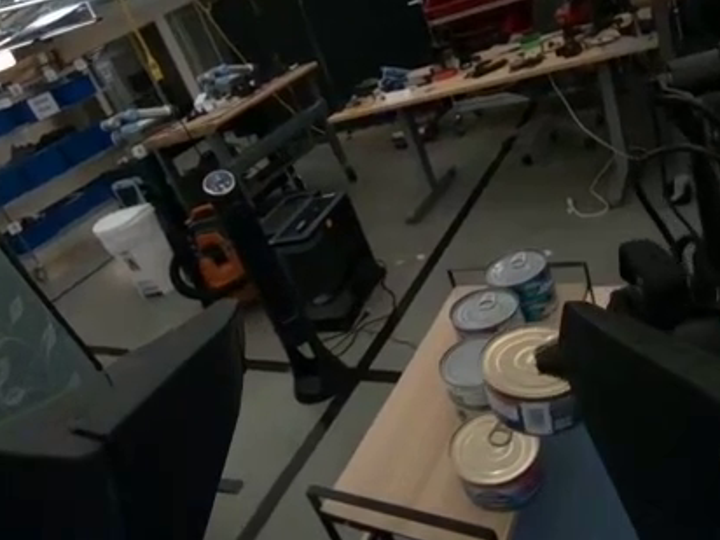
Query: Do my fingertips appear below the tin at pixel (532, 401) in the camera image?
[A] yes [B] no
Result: B
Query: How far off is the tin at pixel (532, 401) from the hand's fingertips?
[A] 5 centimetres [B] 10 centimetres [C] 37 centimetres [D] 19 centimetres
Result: C
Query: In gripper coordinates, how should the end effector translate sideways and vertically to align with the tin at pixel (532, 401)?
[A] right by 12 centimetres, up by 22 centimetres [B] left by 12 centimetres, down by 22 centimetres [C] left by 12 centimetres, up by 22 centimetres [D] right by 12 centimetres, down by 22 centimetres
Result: D
